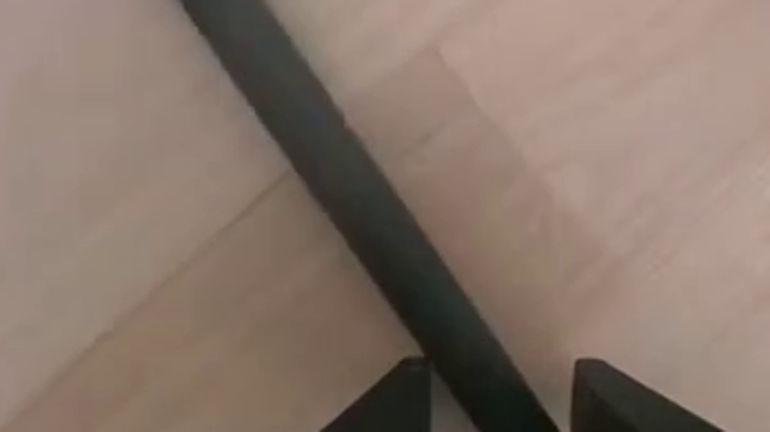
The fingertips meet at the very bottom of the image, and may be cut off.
To aim the arm at the thin black pen near (333,173), jog it 2.4cm to the left and 3.6cm up.
